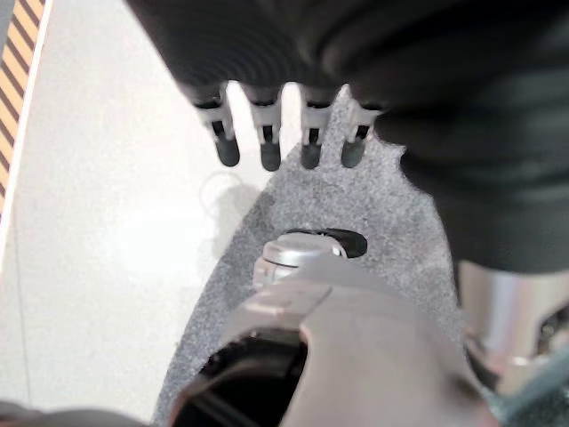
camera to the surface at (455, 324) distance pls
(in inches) I'd say 27.1 inches.
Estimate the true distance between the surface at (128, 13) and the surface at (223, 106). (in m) Roughly 0.789 metres in a straight line.
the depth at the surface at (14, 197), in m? The camera is 0.661 metres from the surface at (14, 197).
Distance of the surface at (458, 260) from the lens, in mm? About 72 millimetres.
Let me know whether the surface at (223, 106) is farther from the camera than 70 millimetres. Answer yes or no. yes
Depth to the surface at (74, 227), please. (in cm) Roughly 66.1 centimetres.
